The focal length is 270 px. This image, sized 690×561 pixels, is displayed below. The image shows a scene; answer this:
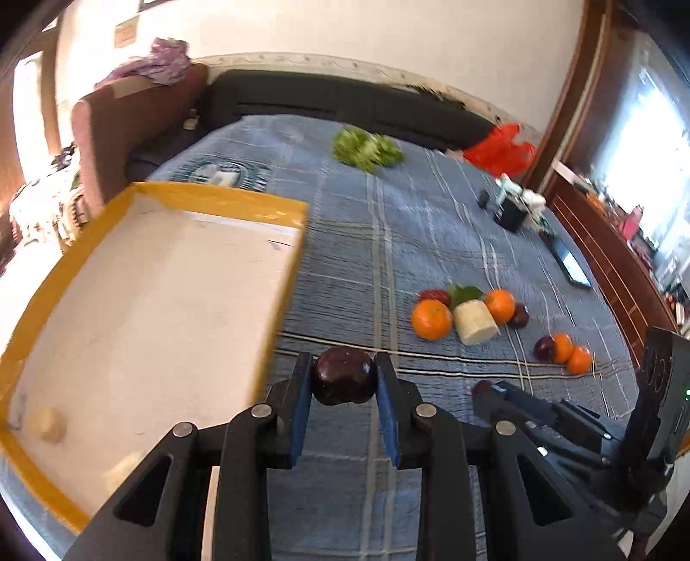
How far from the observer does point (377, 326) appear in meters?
0.22

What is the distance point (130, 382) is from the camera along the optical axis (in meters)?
0.14

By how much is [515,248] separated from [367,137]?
1.188ft

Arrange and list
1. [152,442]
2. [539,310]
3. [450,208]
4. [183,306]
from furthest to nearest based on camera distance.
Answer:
[450,208], [539,310], [183,306], [152,442]

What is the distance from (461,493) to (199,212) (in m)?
0.32

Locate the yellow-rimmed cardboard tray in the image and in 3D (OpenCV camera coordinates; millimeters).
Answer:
[224,202], at (-129, -95, 256)

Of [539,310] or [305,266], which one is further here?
[539,310]

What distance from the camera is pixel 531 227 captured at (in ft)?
1.45

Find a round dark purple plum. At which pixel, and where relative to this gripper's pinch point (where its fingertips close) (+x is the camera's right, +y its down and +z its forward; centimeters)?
(342,376), offset (0.0, -0.1, -3.2)

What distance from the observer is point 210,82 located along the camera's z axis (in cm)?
118.5

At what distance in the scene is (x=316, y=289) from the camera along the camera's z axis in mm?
238

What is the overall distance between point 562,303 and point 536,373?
0.579 feet

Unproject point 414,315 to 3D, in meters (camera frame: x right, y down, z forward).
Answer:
(0.060, 0.021, 0.220)

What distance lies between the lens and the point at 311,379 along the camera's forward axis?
10.3 centimetres

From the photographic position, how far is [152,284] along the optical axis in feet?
0.64

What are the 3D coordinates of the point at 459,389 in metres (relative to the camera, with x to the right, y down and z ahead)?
(0.097, 0.083, 0.196)

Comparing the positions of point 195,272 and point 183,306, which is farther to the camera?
point 195,272

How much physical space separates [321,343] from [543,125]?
2139 millimetres

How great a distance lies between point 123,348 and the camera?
15.2cm

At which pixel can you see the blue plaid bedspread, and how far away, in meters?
(431, 241), 0.326 meters
